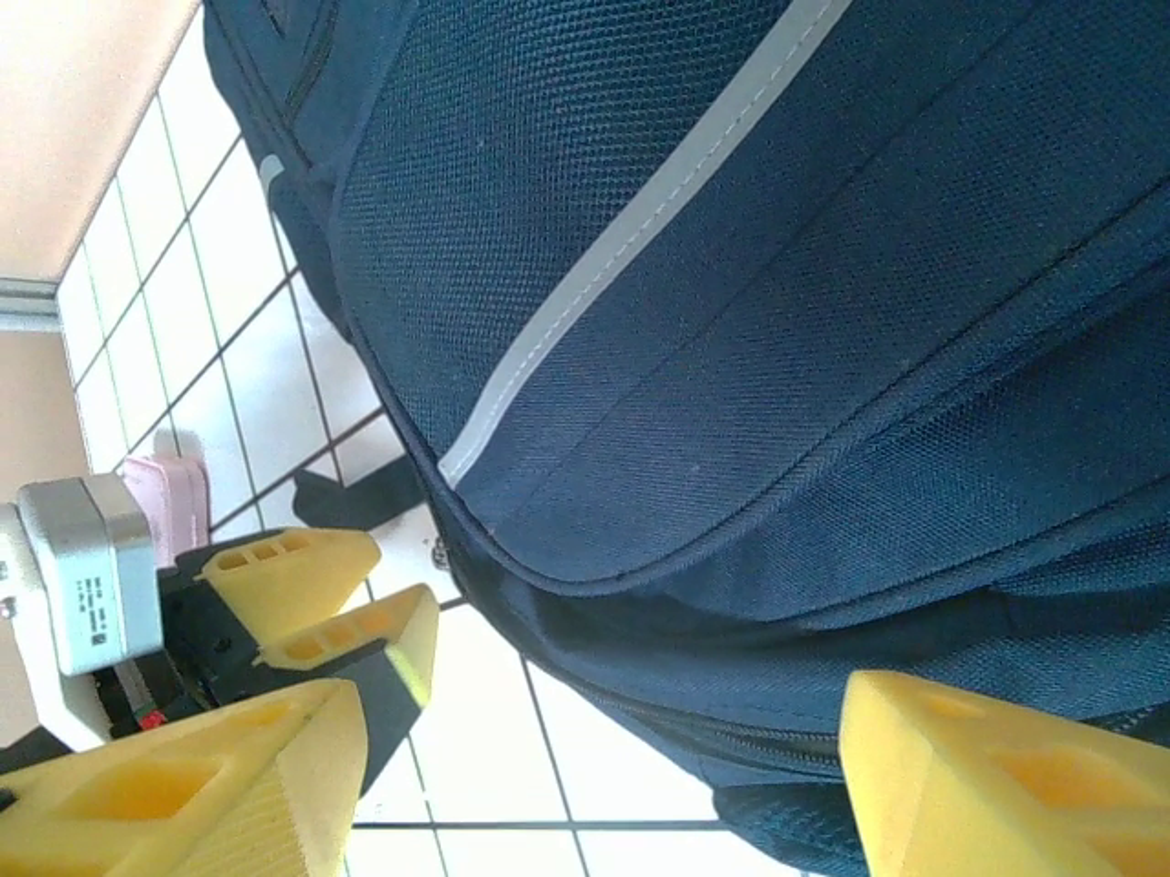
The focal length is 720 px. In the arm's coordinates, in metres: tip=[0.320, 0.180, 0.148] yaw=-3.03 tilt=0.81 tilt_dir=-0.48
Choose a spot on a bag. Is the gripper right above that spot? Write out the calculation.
Bag: pixel (754, 311)
Where the gripper would land: (842, 594)
Gap right in the picture ≈ -0.008 m
Gap up in the picture ≈ 0.058 m
Picture right, in the arm's axes = (cos(yaw), sin(yaw)) = (cos(-3.03), sin(-3.03)) = (-0.994, -0.111)
Picture up, in the arm's axes = (-sin(yaw), cos(yaw)) = (0.111, -0.994)
Move = gap right × picture right + gap up × picture up = -0.008 × (-0.994, -0.111) + 0.058 × (0.111, -0.994) = (0.014, -0.057) m
Target = tip + move = (0.320, 0.180) + (0.014, -0.057) = (0.334, 0.123) m
Length of the move = √(0.014² + (-0.057)²) = 0.059 m
Lined up (within 0.02 m)? 0.059 ≥ 0.02, so no
